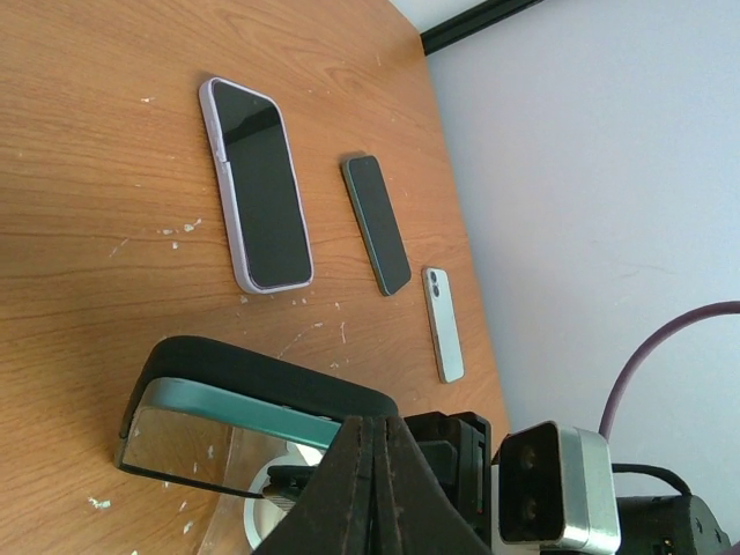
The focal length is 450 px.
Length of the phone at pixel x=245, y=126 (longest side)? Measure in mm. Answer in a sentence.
I'd say 153 mm.
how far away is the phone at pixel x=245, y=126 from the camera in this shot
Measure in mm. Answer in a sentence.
The phone at pixel x=245, y=126 sits about 326 mm away.
